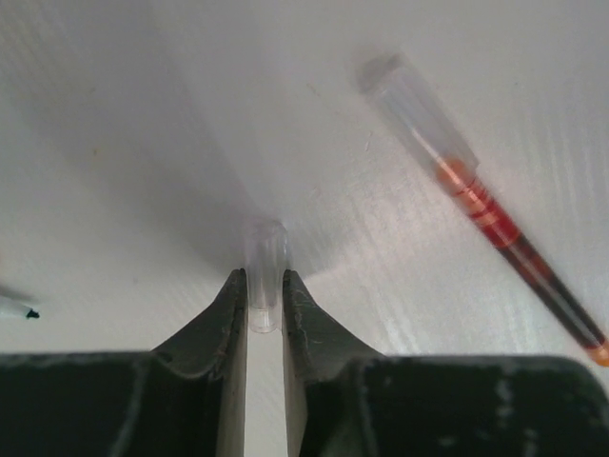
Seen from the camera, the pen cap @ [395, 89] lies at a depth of 12 cm.
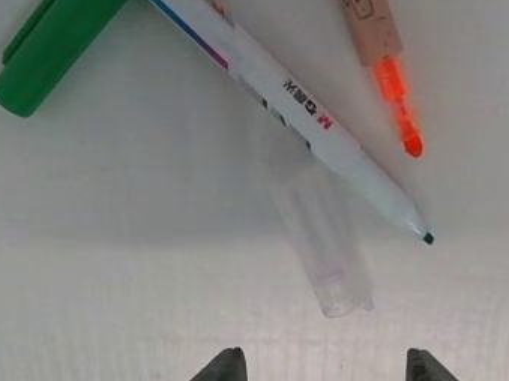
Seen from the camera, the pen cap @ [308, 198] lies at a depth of 17 cm.
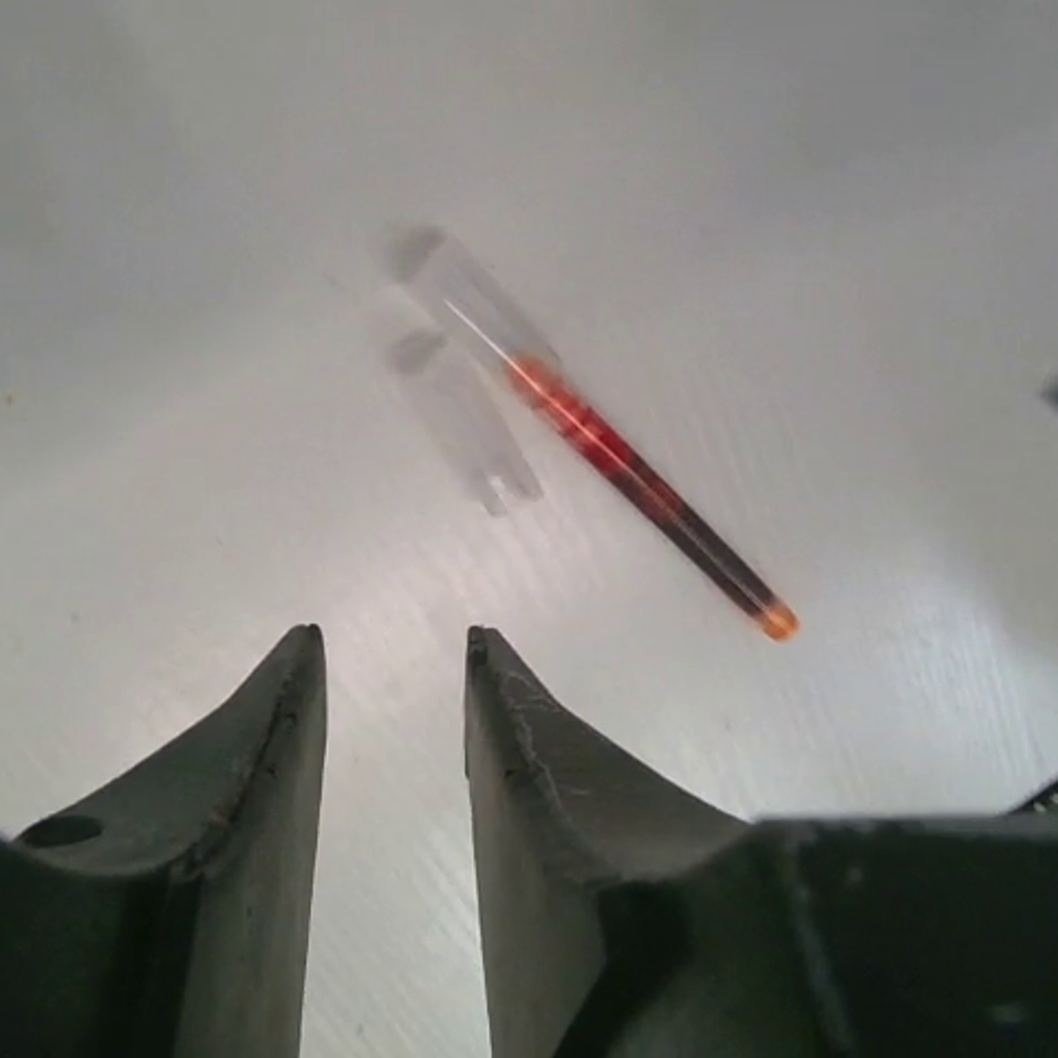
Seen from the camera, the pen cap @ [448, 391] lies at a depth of 22 cm.
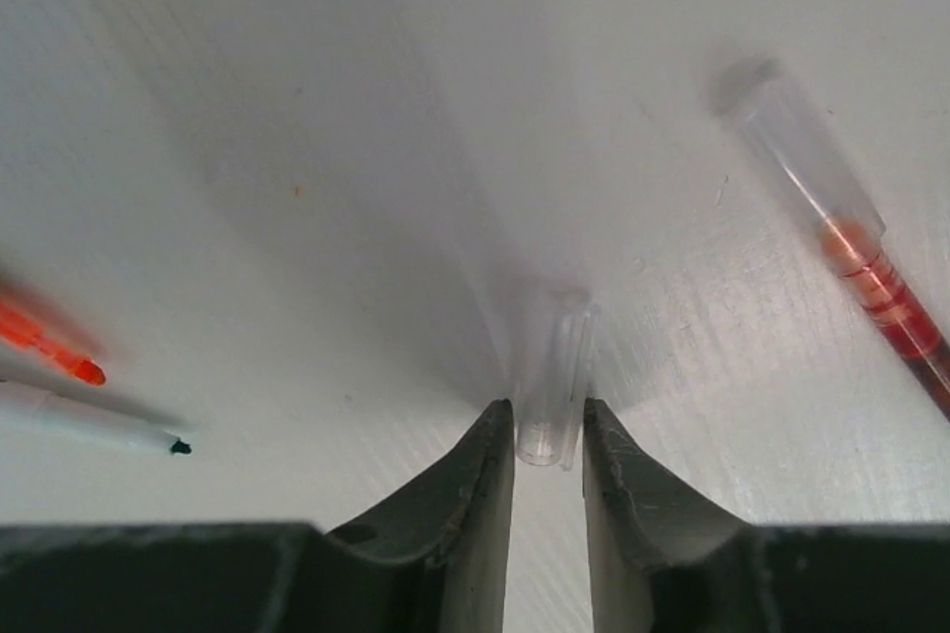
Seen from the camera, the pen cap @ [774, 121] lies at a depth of 12 cm.
